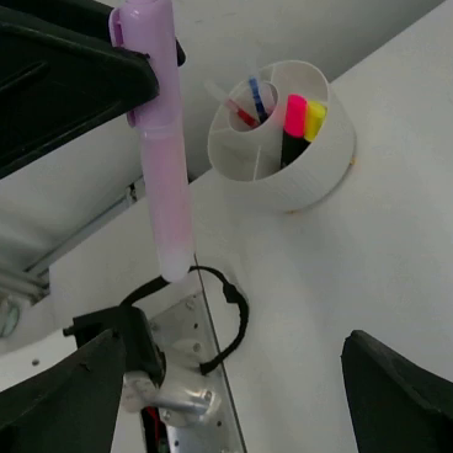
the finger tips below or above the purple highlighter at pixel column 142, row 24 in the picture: below
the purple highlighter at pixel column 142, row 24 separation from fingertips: 10 cm
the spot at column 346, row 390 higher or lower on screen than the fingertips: lower
